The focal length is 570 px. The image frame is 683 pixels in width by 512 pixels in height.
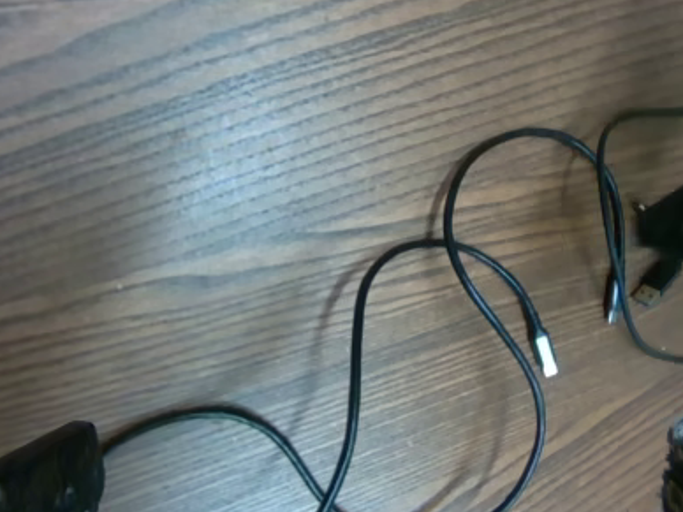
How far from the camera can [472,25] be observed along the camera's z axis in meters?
0.315

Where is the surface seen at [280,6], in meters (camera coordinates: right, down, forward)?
(-0.029, -0.123, 0.284)

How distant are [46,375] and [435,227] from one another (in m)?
0.204

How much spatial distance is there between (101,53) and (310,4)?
3.97 inches

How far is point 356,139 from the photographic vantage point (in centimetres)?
30.1

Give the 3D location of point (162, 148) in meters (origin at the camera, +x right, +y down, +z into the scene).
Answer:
(-0.082, -0.050, 0.274)

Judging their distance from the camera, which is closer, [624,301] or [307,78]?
[307,78]

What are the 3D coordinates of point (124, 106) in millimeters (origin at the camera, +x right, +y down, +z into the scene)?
(-98, -68, 268)

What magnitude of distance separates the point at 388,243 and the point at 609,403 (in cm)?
19.5

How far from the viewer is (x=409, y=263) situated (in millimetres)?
316

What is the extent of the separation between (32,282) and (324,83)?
0.538ft

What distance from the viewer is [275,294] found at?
29.5 centimetres

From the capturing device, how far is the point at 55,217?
0.865ft

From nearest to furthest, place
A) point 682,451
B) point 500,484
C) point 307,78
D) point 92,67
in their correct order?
point 682,451
point 92,67
point 307,78
point 500,484

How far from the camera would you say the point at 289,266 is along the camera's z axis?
296 mm

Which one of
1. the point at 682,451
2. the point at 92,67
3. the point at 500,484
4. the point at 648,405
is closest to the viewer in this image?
the point at 682,451

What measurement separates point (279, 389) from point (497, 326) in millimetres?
129

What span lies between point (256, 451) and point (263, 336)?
0.060m

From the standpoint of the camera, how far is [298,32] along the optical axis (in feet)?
0.943

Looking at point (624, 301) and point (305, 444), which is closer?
point (305, 444)

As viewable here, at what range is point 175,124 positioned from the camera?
0.275 meters

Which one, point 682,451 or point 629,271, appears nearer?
point 682,451

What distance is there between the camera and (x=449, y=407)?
0.331 metres
